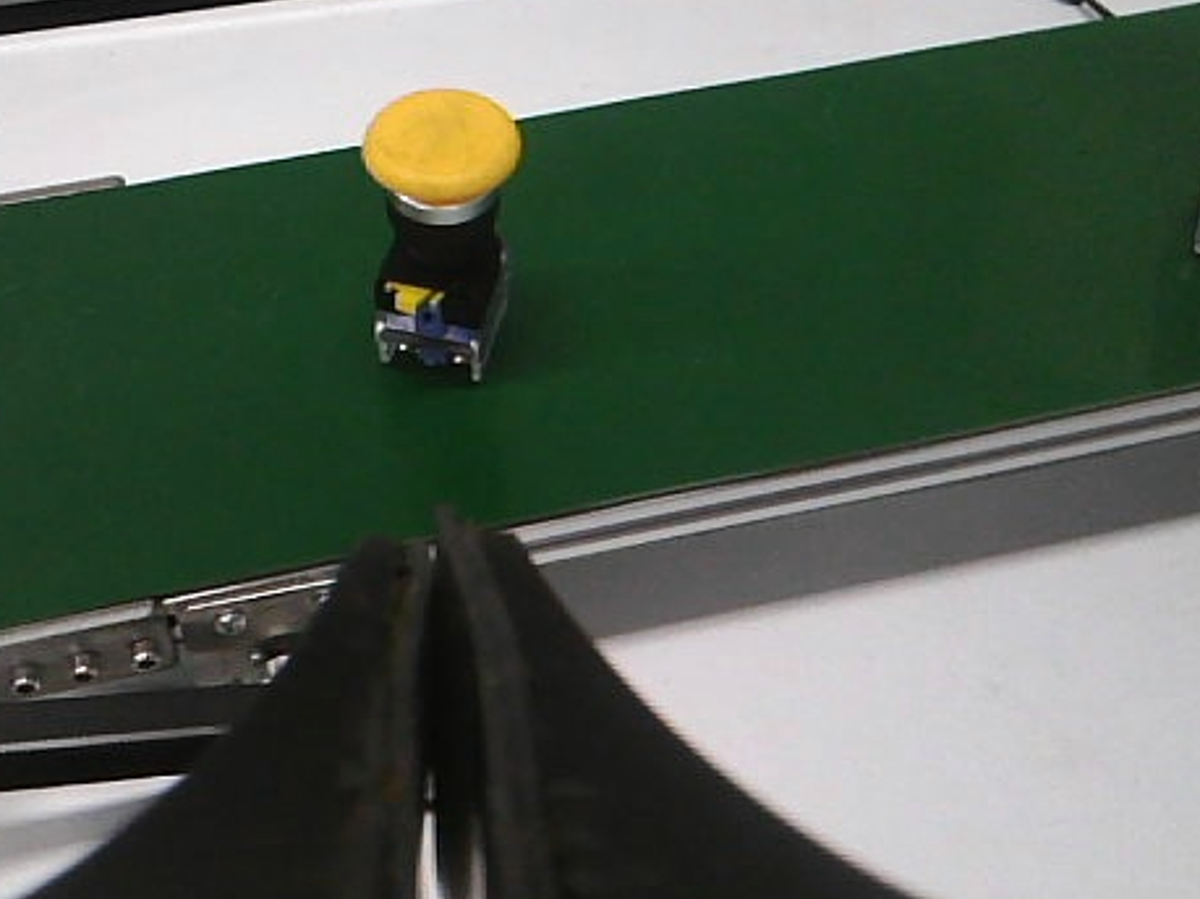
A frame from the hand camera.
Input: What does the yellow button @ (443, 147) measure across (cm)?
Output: 3.6 cm
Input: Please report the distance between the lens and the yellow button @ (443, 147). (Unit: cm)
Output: 29.4 cm
